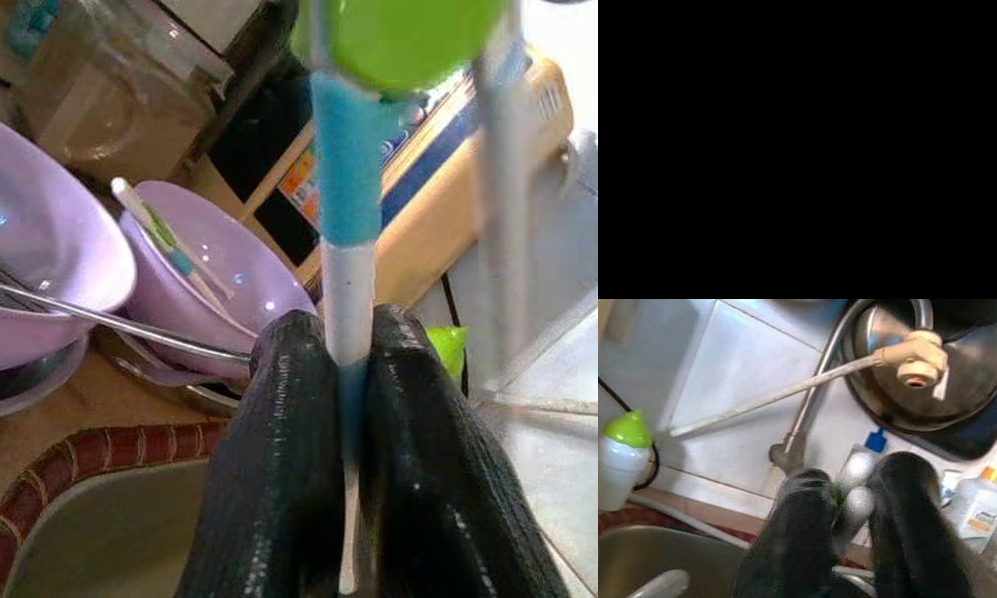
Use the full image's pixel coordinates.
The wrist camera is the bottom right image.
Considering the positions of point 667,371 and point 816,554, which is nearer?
point 816,554

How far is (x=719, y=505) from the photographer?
0.570 meters

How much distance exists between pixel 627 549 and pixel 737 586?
42.2 centimetres

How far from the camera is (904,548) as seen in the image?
63 mm

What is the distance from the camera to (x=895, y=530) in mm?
69

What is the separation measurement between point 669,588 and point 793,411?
1.309 feet

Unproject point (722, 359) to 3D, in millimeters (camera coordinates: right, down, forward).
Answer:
(-99, -117, 520)

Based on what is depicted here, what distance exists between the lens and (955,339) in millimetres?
510

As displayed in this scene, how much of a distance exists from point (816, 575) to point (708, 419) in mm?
464

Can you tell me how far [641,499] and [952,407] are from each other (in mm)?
446

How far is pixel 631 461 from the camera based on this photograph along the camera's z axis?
415 mm

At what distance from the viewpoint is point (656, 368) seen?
497 mm

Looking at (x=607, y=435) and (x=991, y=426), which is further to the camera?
(x=991, y=426)

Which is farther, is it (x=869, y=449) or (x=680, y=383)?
(x=869, y=449)

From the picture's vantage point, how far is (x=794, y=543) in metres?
0.067

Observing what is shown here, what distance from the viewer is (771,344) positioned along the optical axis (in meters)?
0.534

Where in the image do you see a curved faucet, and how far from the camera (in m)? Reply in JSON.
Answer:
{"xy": [837, 338], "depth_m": 0.534}

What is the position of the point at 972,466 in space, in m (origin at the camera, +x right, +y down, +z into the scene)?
(0.325, 0.033, 0.698)
